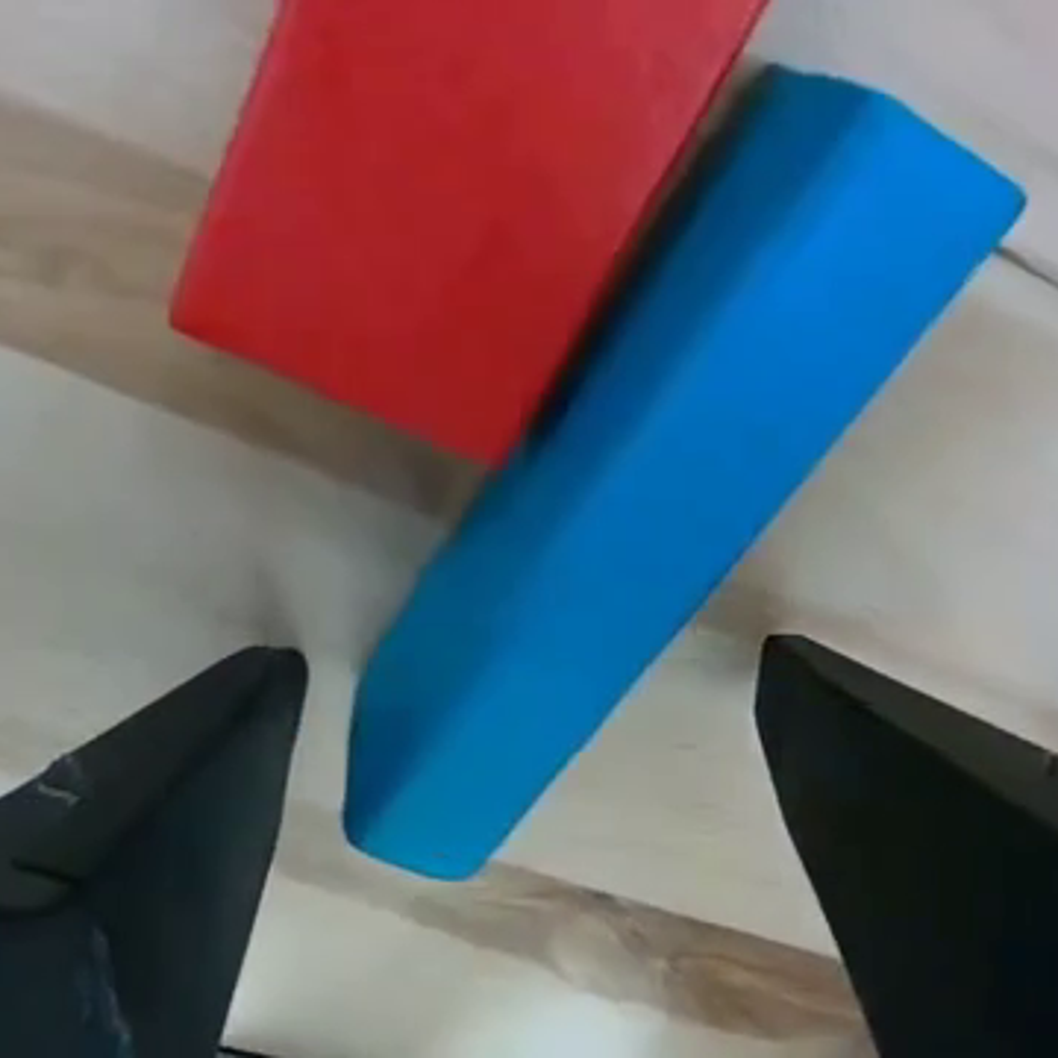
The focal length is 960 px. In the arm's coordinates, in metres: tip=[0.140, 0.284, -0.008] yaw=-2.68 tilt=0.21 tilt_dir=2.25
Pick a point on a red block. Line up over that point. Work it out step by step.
Red block: at (462, 177)
Where the gripper would land: (548, 683)
Gap right in the picture ~ -0.010 m
Gap up in the picture ~ 0.058 m
Picture right, in the arm's axes = (cos(yaw), sin(yaw)) = (cos(-2.68), sin(-2.68)) = (-0.895, -0.445)
Picture up, in the arm's axes = (-sin(yaw), cos(yaw)) = (0.445, -0.895)
Move = gap right * picture right + gap up * picture up = -0.010 * (-0.895, -0.445) + 0.058 * (0.445, -0.895) = (0.035, -0.047) m
Goal = tip + move = (0.140, 0.284) + (0.035, -0.047) = (0.175, 0.237) m
Length of the move = sqrt(0.035**2 + (-0.047)**2) = 0.059 m
Lined up already (within 0.02 m)? 0.059 >= 0.02, so no
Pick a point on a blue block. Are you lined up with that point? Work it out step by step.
Blue block: at (671, 468)
Where the gripper would land: (548, 683)
Gap right in the picture ~ 0.006 m
Gap up in the picture ~ 0.036 m
Picture right, in the arm's axes = (cos(yaw), sin(yaw)) = (cos(-2.68), sin(-2.68)) = (-0.895, -0.445)
Picture up, in the arm's axes = (-sin(yaw), cos(yaw)) = (0.445, -0.895)
Move = gap right * picture right + gap up * picture up = 0.006 * (-0.895, -0.445) + 0.036 * (0.445, -0.895) = (0.011, -0.035) m
Goal = tip + move = (0.140, 0.284) + (0.011, -0.035) = (0.151, 0.249) m
Length of the move = sqrt(0.011**2 + (-0.035)**2) = 0.037 m
Lined up (within 0.02 m)? 0.037 >= 0.02, so no
